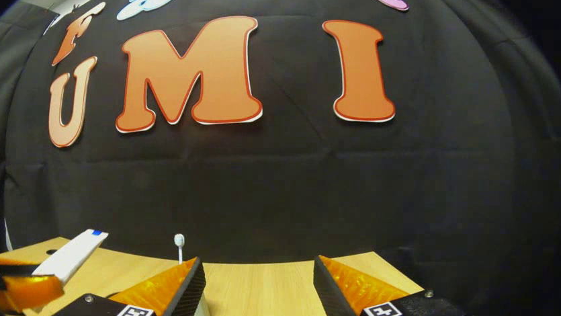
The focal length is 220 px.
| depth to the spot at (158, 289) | 8.2 centimetres |
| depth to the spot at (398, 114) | 44.1 centimetres |
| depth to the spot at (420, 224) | 47.4 centimetres |
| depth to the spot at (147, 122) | 40.2 centimetres |
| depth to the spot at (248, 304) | 30.5 centimetres |
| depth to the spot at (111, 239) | 43.0 centimetres |
